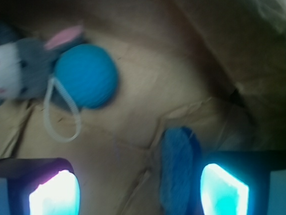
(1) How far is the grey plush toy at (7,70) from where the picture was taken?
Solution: 79 millimetres
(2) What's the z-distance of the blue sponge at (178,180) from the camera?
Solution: 115 millimetres
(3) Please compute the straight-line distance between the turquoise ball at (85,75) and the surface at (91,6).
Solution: 54 millimetres
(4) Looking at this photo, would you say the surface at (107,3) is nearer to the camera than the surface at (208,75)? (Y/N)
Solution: Y
